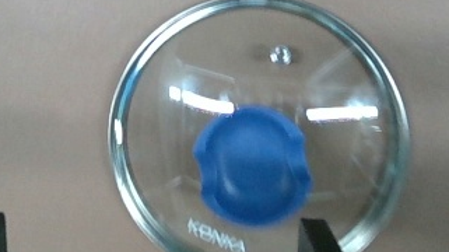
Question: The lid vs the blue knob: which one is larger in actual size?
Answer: the lid

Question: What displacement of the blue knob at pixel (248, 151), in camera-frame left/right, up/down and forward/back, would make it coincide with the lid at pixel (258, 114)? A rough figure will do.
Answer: right 0 cm, then up 2 cm, then back 0 cm

